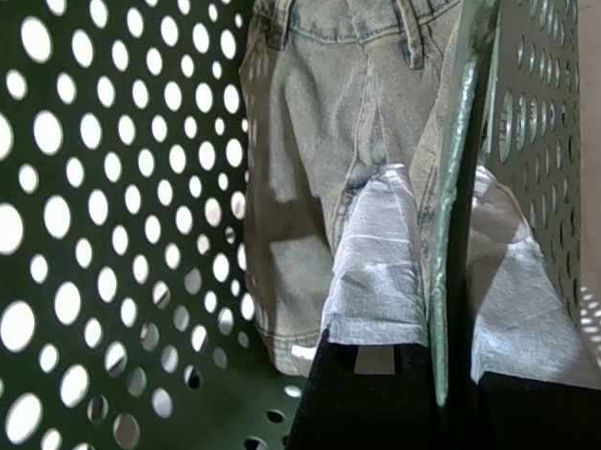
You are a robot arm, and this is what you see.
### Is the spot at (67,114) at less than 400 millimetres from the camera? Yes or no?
yes

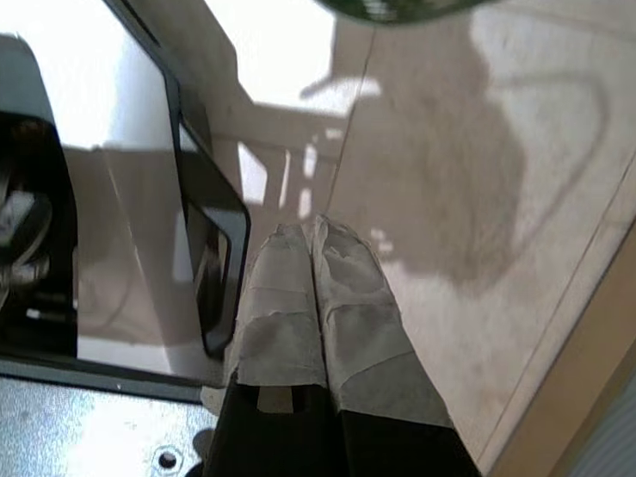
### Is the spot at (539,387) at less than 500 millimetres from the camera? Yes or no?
no

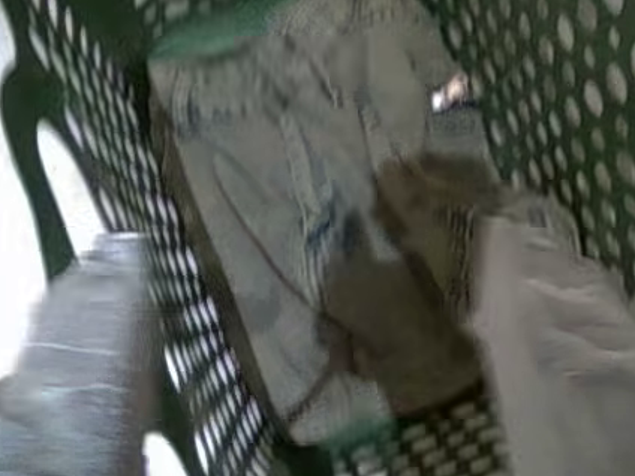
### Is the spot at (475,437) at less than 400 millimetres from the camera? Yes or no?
no

